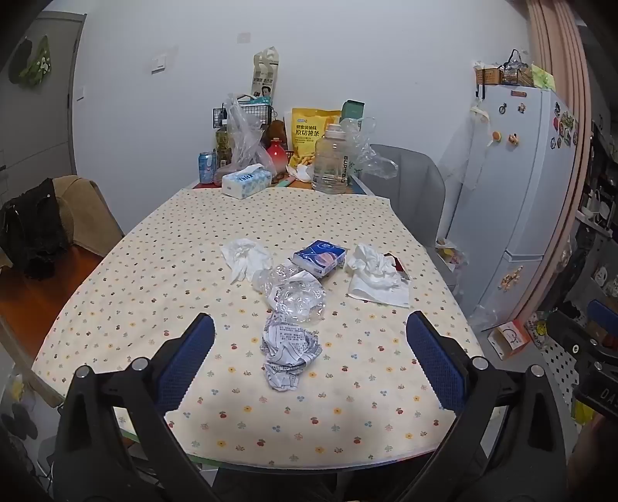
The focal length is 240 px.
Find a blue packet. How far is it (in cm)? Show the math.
Location: (319, 257)
Edge pixels: (302, 249), (338, 267)
Apparent size = √((338 − 302)² + (267 − 249)²) = 40 px
True size ≈ 6.1 cm
Distance from the camera = focal length × true size / apparent size = 240 × 6.1 / 40 = 36.6 cm
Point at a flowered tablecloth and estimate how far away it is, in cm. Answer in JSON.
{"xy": [162, 247], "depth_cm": 41.4}
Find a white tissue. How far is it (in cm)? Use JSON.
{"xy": [245, 257], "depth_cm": 36.9}
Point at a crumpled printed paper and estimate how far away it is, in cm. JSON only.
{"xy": [289, 350], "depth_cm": 20.6}
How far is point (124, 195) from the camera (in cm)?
115.5
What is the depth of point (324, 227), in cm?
54.1
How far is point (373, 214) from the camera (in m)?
0.637
